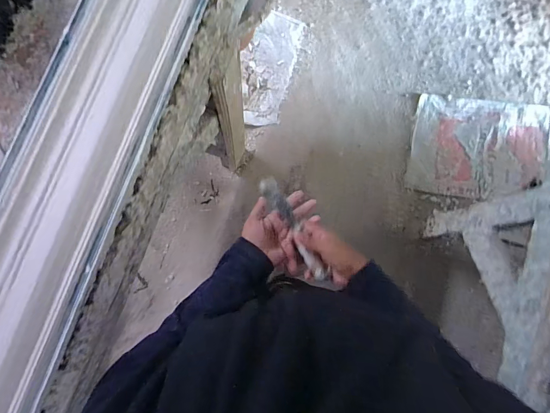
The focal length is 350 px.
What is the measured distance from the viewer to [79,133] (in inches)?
22.79

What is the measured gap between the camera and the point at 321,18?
1571mm

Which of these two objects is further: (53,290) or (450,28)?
(450,28)

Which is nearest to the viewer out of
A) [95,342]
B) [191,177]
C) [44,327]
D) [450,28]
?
[44,327]

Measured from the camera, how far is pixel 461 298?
1381 mm

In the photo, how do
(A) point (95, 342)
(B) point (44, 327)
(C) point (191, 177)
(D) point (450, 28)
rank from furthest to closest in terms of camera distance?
(D) point (450, 28) → (C) point (191, 177) → (A) point (95, 342) → (B) point (44, 327)

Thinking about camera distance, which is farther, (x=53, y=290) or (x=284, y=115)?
(x=284, y=115)

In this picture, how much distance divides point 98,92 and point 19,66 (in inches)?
7.77

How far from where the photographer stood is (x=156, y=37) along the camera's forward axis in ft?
2.00

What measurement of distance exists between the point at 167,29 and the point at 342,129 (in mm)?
1005

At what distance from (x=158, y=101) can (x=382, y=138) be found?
1.13 m

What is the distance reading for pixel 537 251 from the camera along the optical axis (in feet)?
2.32

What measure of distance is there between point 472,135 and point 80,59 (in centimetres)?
151.5

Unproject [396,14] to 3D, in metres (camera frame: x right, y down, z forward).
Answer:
(0.553, -0.873, 1.609)

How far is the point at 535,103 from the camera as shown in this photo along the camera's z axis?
155.3cm

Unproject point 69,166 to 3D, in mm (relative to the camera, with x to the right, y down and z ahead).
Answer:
(-332, -65, 571)

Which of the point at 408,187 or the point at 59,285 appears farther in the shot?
the point at 408,187

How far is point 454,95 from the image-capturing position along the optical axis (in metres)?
1.56

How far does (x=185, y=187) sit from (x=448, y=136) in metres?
1.14

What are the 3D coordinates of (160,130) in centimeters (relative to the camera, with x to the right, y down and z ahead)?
(-20.1, -13.3, 61.8)

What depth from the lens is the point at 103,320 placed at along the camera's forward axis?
0.60m

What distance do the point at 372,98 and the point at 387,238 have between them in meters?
0.61

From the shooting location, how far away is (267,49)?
5.005ft
